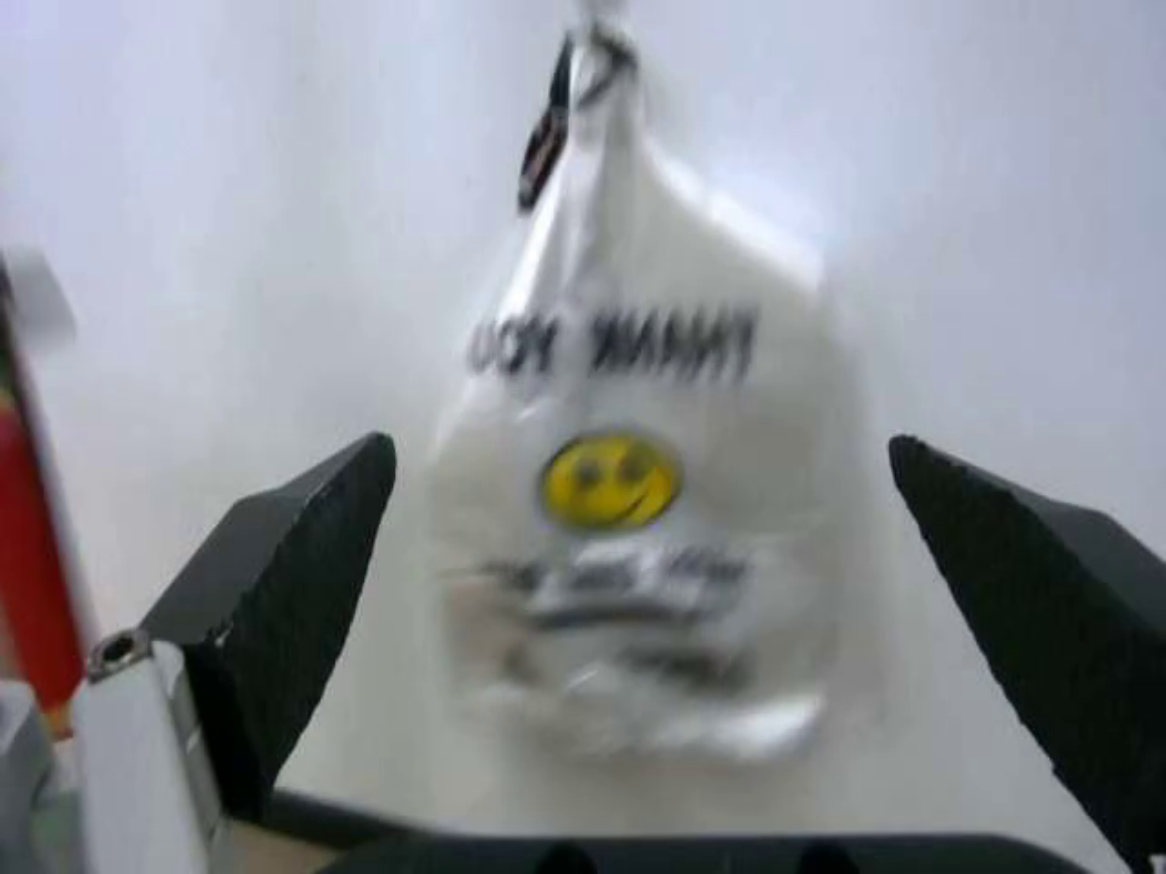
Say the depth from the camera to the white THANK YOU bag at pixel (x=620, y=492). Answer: Roughly 479 mm from the viewpoint.
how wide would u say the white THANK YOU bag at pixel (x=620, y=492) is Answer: It's about 281 mm across.
